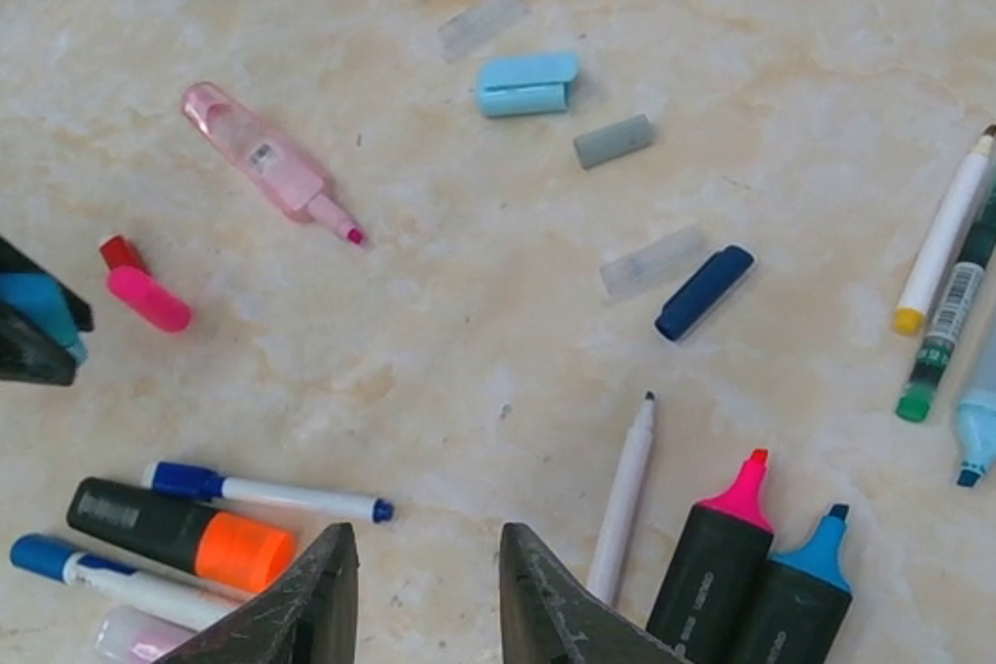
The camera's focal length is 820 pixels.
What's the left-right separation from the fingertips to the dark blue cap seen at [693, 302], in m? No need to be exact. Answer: Right by 0.09 m.
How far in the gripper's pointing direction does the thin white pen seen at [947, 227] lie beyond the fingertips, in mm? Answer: ~158 mm.
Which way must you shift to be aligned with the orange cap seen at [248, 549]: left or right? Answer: Left.
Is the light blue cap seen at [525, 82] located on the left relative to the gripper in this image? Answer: No.
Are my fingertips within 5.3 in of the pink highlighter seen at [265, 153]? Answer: No.
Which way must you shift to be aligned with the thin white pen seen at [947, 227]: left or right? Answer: Right.
